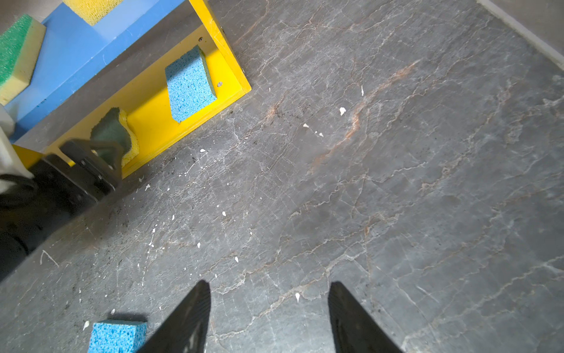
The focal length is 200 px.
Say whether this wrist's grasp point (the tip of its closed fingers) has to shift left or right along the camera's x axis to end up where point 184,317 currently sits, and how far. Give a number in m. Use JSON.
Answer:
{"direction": "left", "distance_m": 0.031}

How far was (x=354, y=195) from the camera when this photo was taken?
21.5 centimetres

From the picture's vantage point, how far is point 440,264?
17.5 cm

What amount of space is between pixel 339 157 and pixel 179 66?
0.31 metres

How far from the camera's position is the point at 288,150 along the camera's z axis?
258 mm

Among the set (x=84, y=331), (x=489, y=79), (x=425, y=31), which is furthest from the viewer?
(x=84, y=331)

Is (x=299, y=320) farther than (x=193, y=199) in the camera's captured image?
No

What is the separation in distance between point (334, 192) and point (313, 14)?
271 millimetres

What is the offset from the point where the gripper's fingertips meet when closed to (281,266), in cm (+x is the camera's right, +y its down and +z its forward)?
(1.0, 4.1, 12.4)

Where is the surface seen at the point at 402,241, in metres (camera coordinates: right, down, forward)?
(0.126, 0.057, 0.189)

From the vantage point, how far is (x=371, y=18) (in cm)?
27.4

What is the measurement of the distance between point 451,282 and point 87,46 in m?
0.41

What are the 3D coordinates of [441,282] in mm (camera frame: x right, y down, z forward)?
(148, 85, 172)

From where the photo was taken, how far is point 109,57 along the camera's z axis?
20.2 cm

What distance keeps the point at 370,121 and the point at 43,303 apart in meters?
0.56

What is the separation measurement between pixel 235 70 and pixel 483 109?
284 mm

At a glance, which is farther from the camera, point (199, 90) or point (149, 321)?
point (199, 90)

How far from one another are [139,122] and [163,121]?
5.9 cm

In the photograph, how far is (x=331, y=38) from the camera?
11.28 inches

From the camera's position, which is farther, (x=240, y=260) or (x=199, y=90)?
(x=199, y=90)

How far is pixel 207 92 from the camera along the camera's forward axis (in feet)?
0.99

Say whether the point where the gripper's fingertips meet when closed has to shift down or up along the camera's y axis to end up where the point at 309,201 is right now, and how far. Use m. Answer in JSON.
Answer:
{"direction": "up", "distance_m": 0.024}

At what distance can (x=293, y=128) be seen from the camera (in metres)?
0.27

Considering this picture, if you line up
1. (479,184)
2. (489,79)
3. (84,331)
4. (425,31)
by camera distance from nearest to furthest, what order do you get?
(479,184)
(489,79)
(425,31)
(84,331)

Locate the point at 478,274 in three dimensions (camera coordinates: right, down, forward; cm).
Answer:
(17.4, 7.6, 16.6)

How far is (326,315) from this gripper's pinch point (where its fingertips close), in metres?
0.13

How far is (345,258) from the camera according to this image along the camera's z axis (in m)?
0.20
